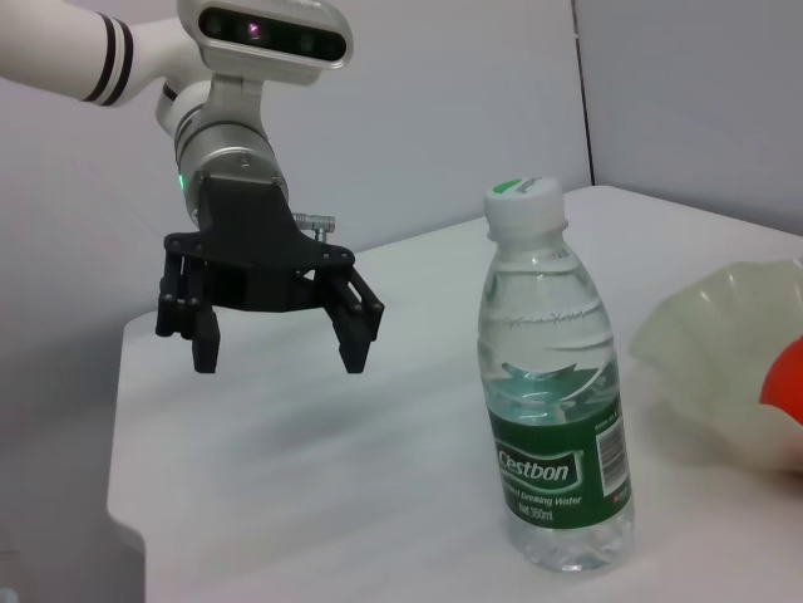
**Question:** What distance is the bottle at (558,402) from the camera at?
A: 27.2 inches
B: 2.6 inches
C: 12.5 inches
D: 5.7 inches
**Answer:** C: 12.5 inches

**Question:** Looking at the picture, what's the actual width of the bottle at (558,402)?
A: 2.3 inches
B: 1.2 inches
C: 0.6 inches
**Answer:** A: 2.3 inches

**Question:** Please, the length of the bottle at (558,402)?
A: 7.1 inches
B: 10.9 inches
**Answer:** A: 7.1 inches

